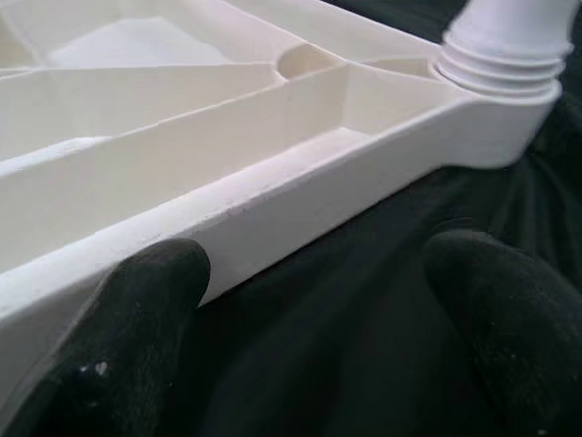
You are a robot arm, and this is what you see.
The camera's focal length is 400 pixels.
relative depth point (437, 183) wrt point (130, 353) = 10.1cm
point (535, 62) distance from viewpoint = 14.8cm
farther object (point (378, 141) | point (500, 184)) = point (500, 184)
